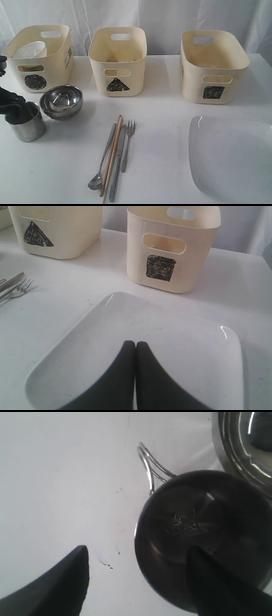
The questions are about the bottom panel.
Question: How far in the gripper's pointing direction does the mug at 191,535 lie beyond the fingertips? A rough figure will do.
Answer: 7 centimetres.

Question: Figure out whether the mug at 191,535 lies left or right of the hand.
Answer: Right.

